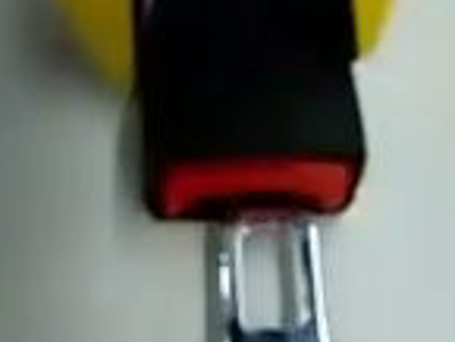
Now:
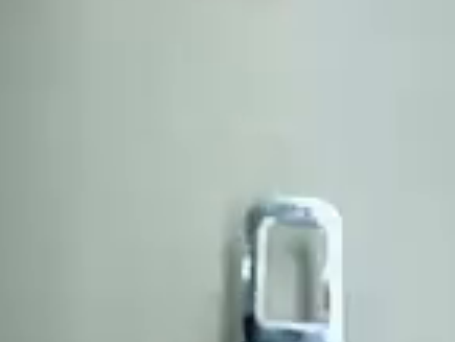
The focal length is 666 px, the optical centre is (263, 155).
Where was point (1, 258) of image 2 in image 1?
out of view
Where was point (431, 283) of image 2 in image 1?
out of view
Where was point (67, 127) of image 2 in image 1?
out of view
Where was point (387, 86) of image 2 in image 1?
out of view
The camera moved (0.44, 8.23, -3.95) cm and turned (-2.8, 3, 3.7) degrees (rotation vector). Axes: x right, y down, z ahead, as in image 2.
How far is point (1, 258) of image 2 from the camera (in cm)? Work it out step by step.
Match in image 1: out of view, so can't triangulate
Depth ≈ 14.7 cm
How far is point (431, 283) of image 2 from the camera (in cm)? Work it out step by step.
Match in image 1: out of view, so can't triangulate
Depth ≈ 15.9 cm
